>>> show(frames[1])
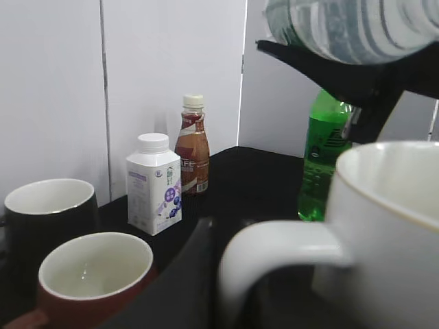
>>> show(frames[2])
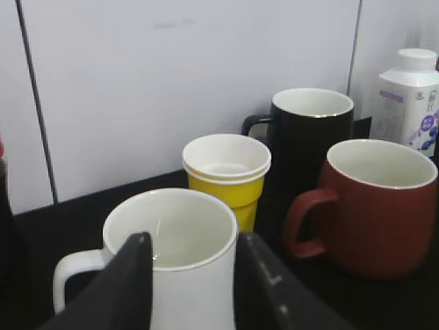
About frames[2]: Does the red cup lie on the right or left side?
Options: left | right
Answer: right
